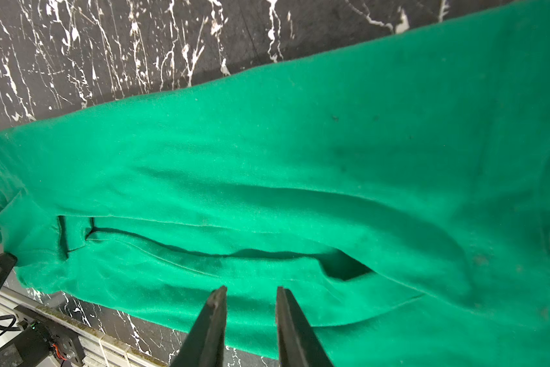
<question>Is the gripper more to the left than the green cloth @ [382, 153] is?
[A] No [B] Yes</question>
<answer>B</answer>
<question>How far does the camera sit from the green cloth @ [382, 153]?
[A] 0.060 m [B] 0.029 m [C] 0.122 m</question>
<answer>C</answer>
<question>How much should the hand move up or down, in its own frame, to line up with the green cloth @ [382, 153]?
[A] down 0.044 m [B] up 0.044 m</question>
<answer>B</answer>
